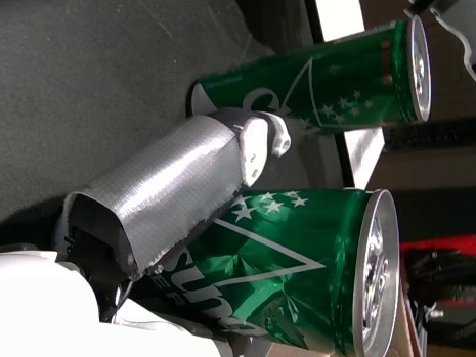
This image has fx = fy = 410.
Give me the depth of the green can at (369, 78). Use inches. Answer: That's 7.6 inches.
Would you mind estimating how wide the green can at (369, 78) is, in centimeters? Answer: Around 4.4 centimeters, I'd say.
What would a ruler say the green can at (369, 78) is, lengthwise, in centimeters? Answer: It's 13.1 centimeters long.
